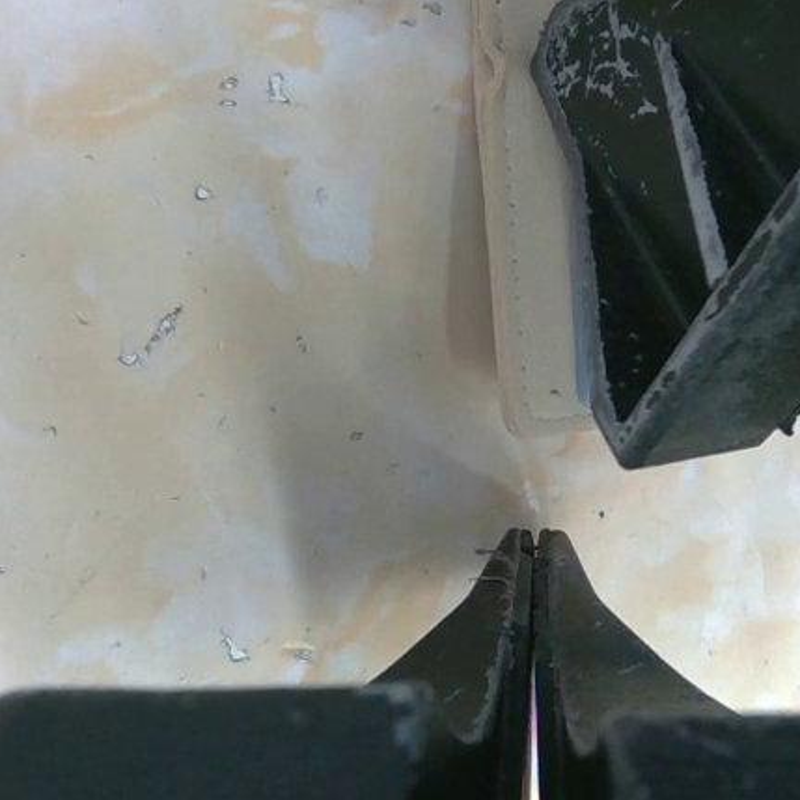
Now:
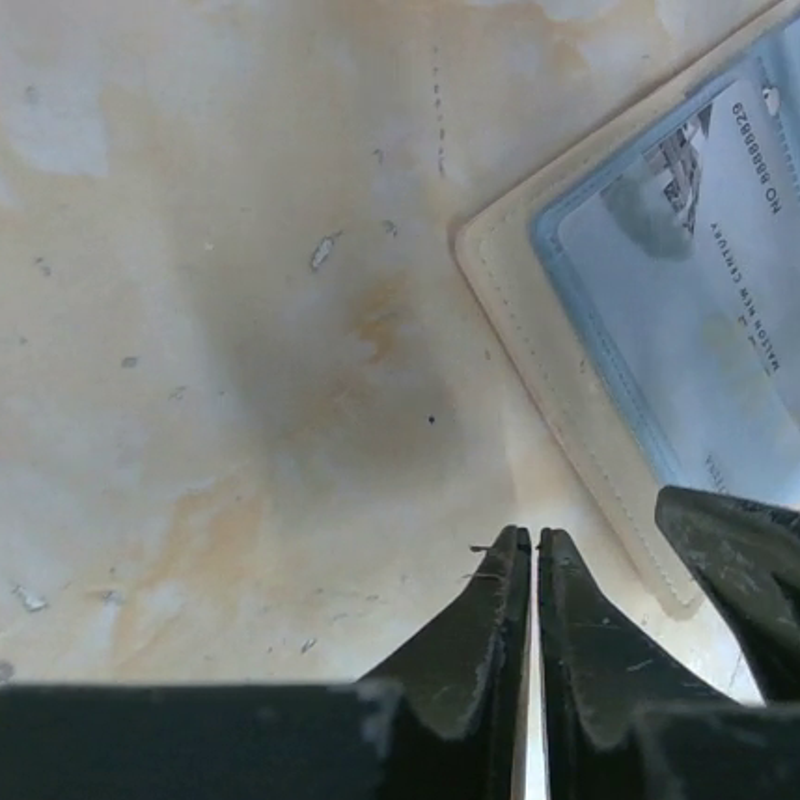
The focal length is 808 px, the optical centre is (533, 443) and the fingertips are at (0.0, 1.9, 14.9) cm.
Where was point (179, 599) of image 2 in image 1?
[361, 662]
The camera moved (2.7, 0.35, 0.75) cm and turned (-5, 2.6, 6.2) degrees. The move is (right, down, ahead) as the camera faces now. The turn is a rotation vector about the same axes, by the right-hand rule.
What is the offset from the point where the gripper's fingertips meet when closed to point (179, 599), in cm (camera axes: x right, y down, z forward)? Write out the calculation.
Same point in image 1: (361, 662)
Lens distortion: small
With the camera's turn undone = (361, 662) rotated by (5, -2.6, -6.2) degrees = (347, 609)
Shift in x = 347 − 179 = 168 px
Pixels from centre = 347 − 533 = -186 px
Depth = (focal length × move right − pixels from centre × move ahead) / shift = (808 × 2.7 − (-186) × 0.75) / 168 = (2181.6 − (-139.5)) / 168 = 2321.1 / 168 = 13.8 cm
Right of the camera = (x − centre x) × depth / focal length = (179 − 533) × 13.8 / 808 = -6.0 cm
Down from the camera = (y − centre y) × depth / focal length = (599 − 443) × 13.8 / 808 = 2.7 cm
Offset = (right, down, depth) − fingertips = (-6.0, 2.7, 13.8) − (0.0, 1.9, 14.9) = (-6.0, 0.8, -1.1) cm
Between the fingers? no
